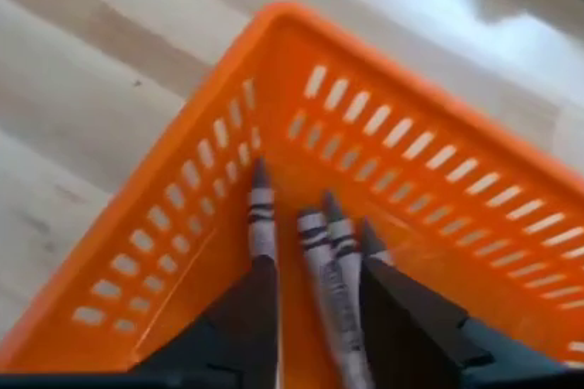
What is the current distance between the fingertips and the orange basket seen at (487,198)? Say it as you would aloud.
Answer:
Fifty-eight millimetres
